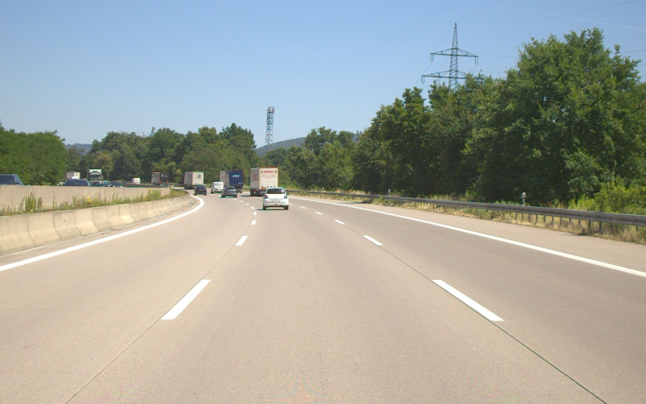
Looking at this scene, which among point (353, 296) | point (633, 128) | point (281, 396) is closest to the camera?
point (281, 396)

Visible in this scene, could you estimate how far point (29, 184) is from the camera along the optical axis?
40116 mm

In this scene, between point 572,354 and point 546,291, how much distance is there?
687 cm

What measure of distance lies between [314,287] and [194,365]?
26.0 feet

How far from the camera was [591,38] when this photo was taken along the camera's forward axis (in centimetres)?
6909

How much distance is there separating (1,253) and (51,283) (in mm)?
7428

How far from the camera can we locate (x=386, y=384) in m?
9.31

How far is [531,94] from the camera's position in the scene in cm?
6685

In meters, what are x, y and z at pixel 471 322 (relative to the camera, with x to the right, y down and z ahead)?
(1.68, 1.35, 13.53)

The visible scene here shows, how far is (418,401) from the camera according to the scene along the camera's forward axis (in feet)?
28.1

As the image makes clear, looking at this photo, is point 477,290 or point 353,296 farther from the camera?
point 477,290

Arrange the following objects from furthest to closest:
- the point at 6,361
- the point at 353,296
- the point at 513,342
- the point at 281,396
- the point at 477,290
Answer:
the point at 477,290 → the point at 353,296 → the point at 513,342 → the point at 6,361 → the point at 281,396

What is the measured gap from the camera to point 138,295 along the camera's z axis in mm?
16754

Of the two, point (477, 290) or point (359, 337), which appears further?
point (477, 290)

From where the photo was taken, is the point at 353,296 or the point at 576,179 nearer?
the point at 353,296

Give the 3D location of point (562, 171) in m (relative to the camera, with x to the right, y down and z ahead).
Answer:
(13.29, -1.67, 66.32)

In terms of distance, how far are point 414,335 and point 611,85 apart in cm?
5622

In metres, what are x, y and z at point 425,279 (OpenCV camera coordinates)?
(1.68, 1.27, 19.68)

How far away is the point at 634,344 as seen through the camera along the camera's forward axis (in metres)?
11.7

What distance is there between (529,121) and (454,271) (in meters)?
46.3

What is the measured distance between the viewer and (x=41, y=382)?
9329 mm

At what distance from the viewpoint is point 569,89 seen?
6644cm

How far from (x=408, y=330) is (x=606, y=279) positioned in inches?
319
